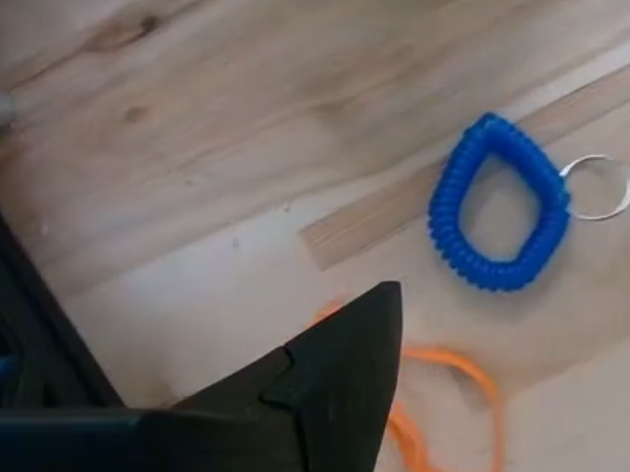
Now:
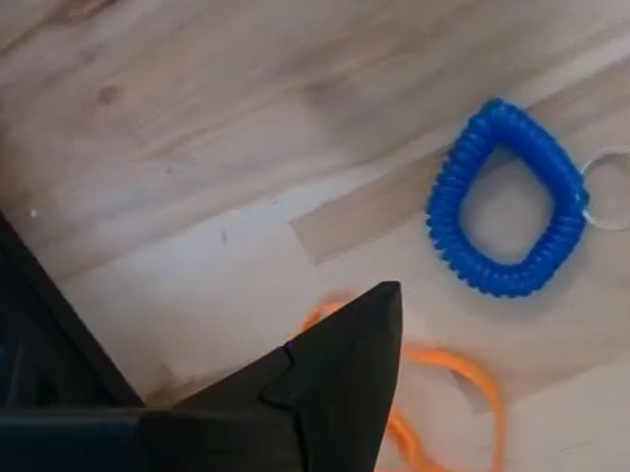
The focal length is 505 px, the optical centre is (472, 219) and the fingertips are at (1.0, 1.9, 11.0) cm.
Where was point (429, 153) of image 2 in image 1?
[430, 163]
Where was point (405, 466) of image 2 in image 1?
out of view
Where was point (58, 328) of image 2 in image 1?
[60, 342]
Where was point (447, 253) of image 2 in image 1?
[447, 253]
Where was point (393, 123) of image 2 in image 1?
[398, 137]
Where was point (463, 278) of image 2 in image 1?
[462, 275]
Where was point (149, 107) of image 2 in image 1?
[173, 125]
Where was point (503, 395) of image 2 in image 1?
[500, 391]
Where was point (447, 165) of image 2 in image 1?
[447, 171]
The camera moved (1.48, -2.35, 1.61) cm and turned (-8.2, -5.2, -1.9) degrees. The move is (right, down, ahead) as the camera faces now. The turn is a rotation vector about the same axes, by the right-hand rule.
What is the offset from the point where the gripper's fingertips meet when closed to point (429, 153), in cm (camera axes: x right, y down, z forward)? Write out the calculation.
Match in image 1: (430, 163)
Lens distortion: small
Corrected for the turn = (430, 163) rotated by (8.2, 5.2, 1.9) degrees = (479, 88)
Parallax in y = 88 - 153 = -65 px
Pixels from centre = 88 - 219 = -131 px
Depth = (focal length * move down - pixels from centre * move ahead) / parallax = (505 * (-2.35) - (-131) * 1.61) / (-65) = (-1186.75 - (-210.91)) / (-65) = -975.84 / (-65) = 15.0 cm
Right of the camera = (x - centre x) * depth / focal length = (429 - 472) * 15.0 / 505 = -1.3 cm
Down from the camera = (y - centre y) * depth / focal length = (153 - 219) * 15.0 / 505 = -2.0 cm
Offset = (right, down, depth) - fingertips = (-1.3, -2.0, 15.0) - (1.0, 1.9, 11.0) = (-2.3, -3.9, 4.0) cm
Would closing now pinch that exact spot? no
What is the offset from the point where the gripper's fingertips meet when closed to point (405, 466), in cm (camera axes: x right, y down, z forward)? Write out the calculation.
Match in image 1: out of view, so can't triangulate
Depth ~ 18.1 cm
Right of the camera = (x - centre x) * depth / focal length = (405 - 472) * 18.1 / 505 = -2.4 cm
Down from the camera = (y - centre y) * depth / focal length = (466 - 219) * 18.1 / 505 = 8.9 cm
Offset = (right, down, depth) - fingertips = (-2.4, 8.9, 18.1) - (1.0, 1.9, 11.0) = (-3.4, 7.0, 7.1) cm
Would closing now pinch that exact spot? no
